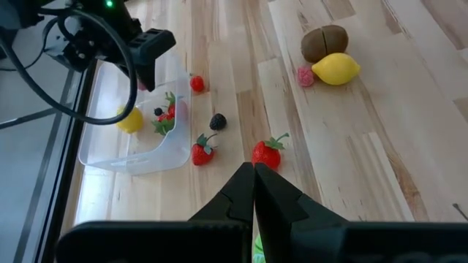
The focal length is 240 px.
Query: If the small pink berry at (305, 75) is the target, which direction of camera turn would correct the aim, right or left?
Result: Right
Query: Reading the scene left to right like a line of text, which comes first, the small pink berry at (305, 75) or the black blackberry at (218, 121)?
Result: The black blackberry
